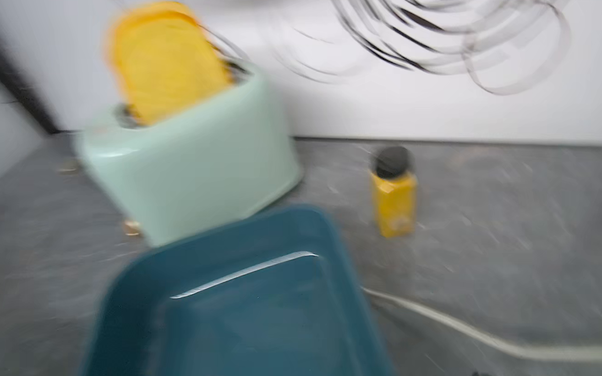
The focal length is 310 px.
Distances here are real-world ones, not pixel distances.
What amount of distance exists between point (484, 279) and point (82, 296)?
1.645ft

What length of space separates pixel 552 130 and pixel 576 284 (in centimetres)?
26.9

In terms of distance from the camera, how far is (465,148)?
0.463m

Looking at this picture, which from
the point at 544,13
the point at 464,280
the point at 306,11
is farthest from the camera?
the point at 306,11

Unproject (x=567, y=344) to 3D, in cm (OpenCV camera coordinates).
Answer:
(25.3, 13.8, 24.6)

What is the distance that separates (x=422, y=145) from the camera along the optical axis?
0.491 metres

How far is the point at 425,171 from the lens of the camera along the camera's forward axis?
1.466 ft

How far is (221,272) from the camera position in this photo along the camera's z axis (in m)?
0.398

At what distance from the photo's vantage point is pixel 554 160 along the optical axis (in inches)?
15.86

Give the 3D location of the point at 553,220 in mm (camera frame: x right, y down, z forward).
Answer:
(315, 37, 338)

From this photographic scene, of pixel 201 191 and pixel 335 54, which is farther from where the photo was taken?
pixel 335 54

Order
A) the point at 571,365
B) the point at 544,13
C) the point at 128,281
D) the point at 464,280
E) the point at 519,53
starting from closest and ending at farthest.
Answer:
the point at 571,365, the point at 464,280, the point at 128,281, the point at 544,13, the point at 519,53

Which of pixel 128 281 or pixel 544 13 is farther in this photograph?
pixel 544 13

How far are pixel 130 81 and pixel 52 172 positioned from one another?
0.456 m

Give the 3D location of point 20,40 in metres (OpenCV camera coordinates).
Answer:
(-0.557, -0.273, 0.748)

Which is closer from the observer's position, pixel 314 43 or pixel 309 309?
pixel 309 309

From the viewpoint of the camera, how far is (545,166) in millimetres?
399

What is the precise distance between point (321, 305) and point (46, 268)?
409mm

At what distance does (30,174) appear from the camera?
695mm

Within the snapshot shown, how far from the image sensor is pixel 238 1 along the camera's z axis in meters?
0.531

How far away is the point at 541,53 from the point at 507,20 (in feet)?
0.216

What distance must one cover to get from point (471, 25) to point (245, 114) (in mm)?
332

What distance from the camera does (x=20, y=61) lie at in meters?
0.787
